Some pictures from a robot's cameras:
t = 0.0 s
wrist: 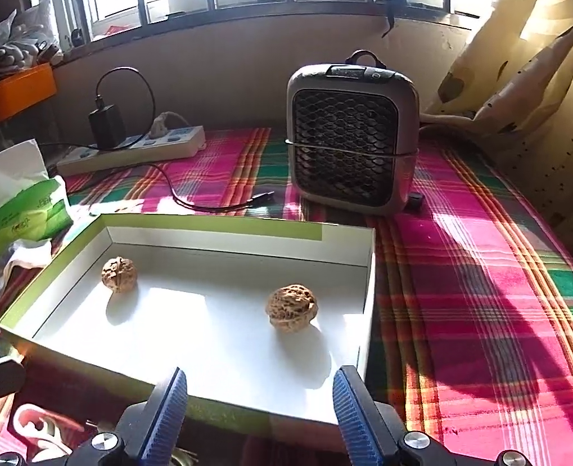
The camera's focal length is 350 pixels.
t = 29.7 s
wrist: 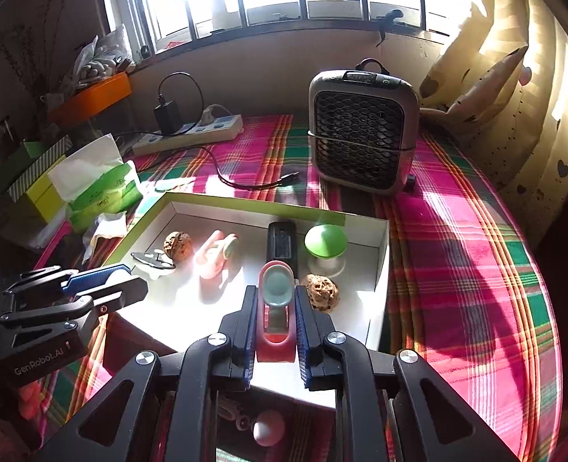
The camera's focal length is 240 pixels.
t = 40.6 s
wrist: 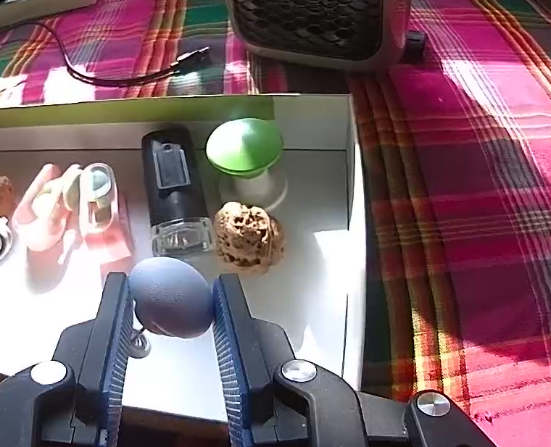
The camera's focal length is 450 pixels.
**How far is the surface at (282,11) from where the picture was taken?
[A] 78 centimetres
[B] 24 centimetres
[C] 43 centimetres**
[B] 24 centimetres

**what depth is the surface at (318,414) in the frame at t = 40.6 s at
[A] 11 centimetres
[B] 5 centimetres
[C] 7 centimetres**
[C] 7 centimetres

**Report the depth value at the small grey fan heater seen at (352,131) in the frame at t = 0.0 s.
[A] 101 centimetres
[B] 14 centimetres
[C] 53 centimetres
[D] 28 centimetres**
[D] 28 centimetres

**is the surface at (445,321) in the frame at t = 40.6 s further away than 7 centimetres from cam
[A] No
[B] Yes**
[B] Yes

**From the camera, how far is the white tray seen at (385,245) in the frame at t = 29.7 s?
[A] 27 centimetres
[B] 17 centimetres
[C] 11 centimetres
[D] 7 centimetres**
[B] 17 centimetres

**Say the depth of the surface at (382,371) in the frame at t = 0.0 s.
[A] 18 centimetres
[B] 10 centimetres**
[A] 18 centimetres

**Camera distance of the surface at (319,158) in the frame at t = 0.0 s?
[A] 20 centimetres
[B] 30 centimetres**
[B] 30 centimetres

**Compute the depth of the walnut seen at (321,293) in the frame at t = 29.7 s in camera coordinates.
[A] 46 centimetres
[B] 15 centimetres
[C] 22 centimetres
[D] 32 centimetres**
[B] 15 centimetres

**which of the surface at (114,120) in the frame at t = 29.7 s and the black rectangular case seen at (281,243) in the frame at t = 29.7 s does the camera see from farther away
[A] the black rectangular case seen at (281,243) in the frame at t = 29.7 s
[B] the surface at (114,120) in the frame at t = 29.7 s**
[B] the surface at (114,120) in the frame at t = 29.7 s

